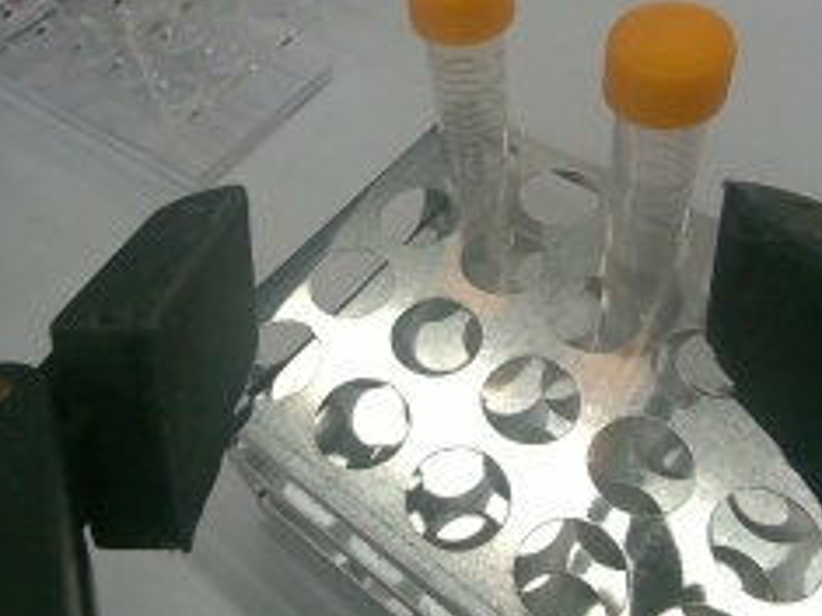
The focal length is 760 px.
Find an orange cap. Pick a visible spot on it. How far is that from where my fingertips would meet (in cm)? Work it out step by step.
Where the fingertips would meet: at (489, 289), depth ≈ 11.2 cm
Orange cap: at (669, 43), depth ≈ 12.2 cm
Ahead = object depth - fingertip depth = 12.2 - 11.2 = 1.0 cm
Right of the fingertips ≈ 3.0 cm
Down from the fingertips ≈ -3.9 cm
Straight-line distance = sqrt(ahead^2 + right^2 + down^2) = sqrt(1.0^2 + 3.0^2 + (-3.9)^2) = 5.0 cm
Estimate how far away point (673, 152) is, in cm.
13.3
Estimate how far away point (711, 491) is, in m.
0.131
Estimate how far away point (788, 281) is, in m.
0.087
